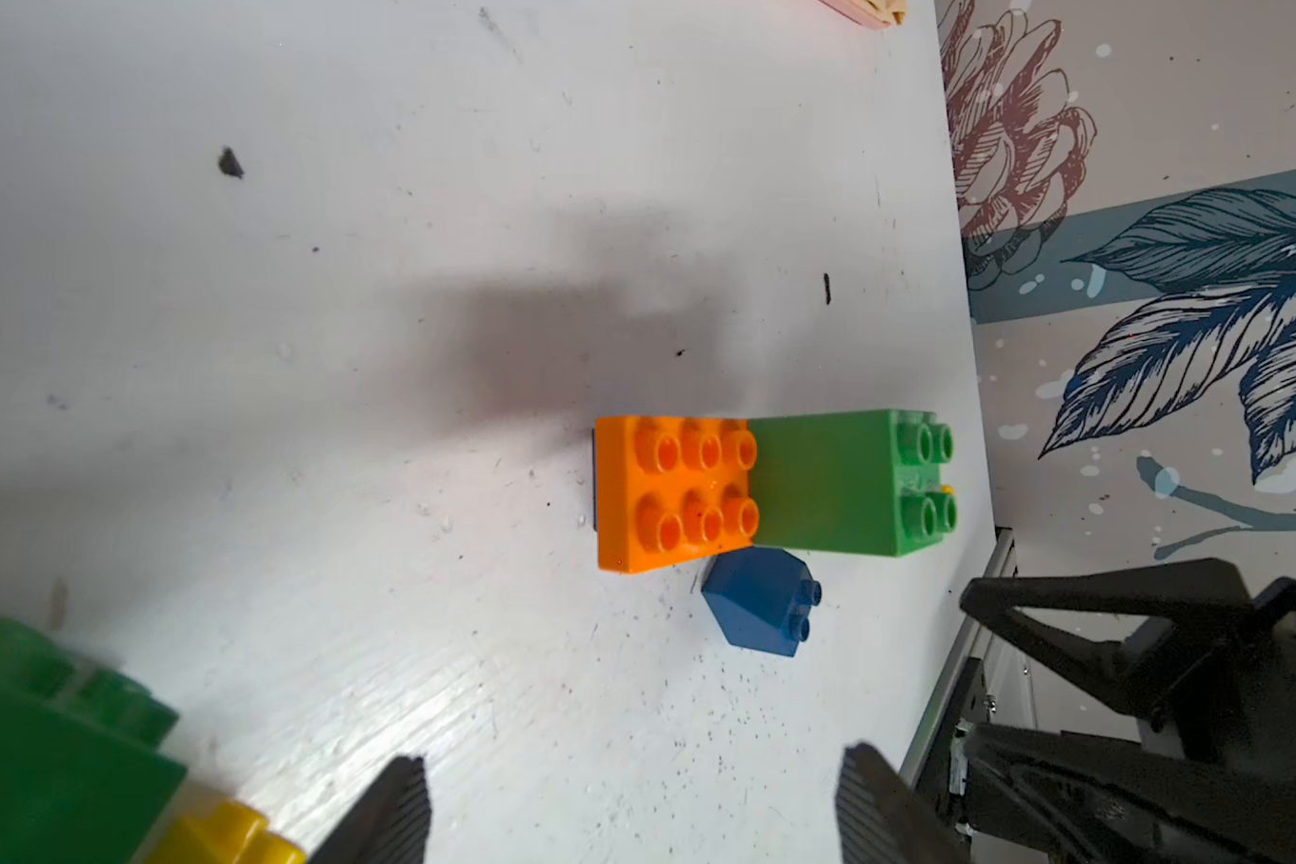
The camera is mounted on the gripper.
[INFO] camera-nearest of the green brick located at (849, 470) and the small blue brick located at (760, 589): green brick
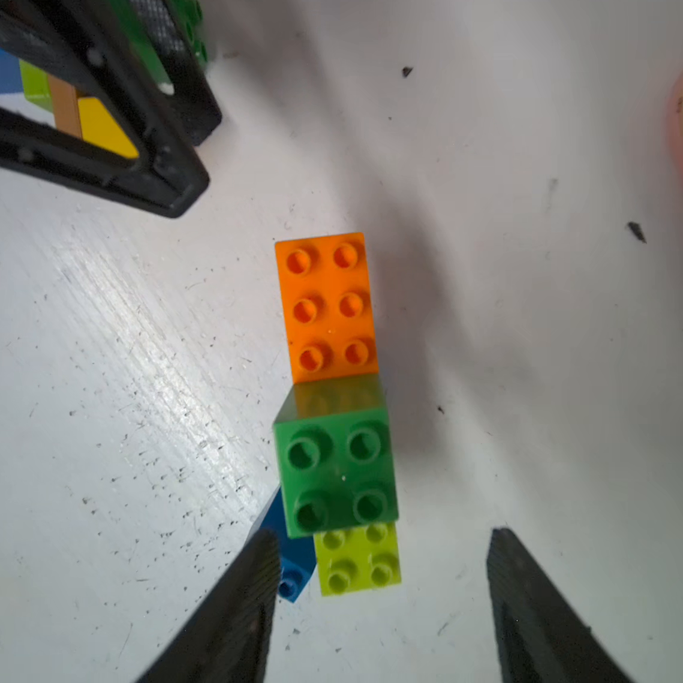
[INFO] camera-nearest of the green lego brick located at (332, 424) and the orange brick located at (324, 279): green lego brick
